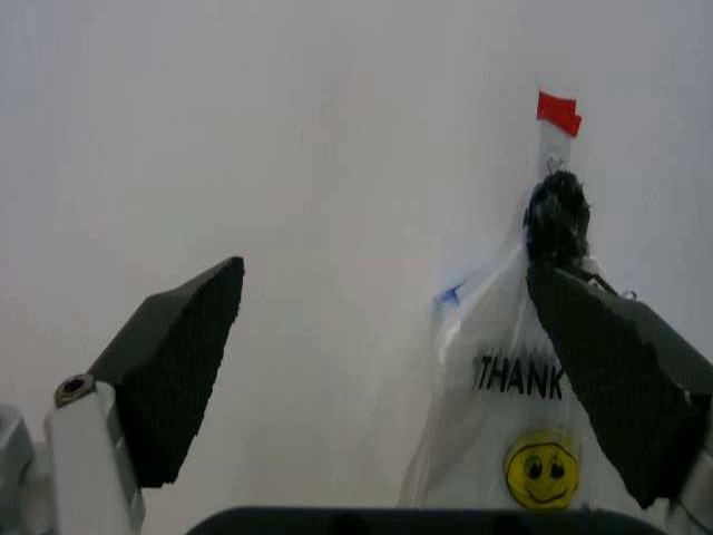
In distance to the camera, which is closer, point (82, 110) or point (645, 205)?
point (82, 110)

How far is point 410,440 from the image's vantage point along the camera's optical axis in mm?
440

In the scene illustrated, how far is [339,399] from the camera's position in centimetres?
42.7

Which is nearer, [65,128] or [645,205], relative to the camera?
[65,128]

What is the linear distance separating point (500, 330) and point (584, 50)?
0.921ft

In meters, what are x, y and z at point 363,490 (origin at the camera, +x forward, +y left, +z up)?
(0.438, -0.013, -0.200)

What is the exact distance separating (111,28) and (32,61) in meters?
0.08

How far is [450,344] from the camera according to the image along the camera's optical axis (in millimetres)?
357

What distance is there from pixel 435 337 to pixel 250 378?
0.22 metres

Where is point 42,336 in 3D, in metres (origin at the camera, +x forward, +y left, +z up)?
(0.382, 0.330, -0.051)

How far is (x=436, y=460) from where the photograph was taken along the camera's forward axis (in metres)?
0.37

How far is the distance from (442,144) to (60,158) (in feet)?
1.35

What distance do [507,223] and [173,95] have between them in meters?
0.40

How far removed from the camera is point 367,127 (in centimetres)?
40.9

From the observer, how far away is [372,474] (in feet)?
1.44

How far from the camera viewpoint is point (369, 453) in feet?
1.43

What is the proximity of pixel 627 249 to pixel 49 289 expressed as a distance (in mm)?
682

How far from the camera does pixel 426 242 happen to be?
427mm

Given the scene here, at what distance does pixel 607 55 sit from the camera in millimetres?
441

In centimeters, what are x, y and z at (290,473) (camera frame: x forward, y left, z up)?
(42.5, 7.4, -17.8)
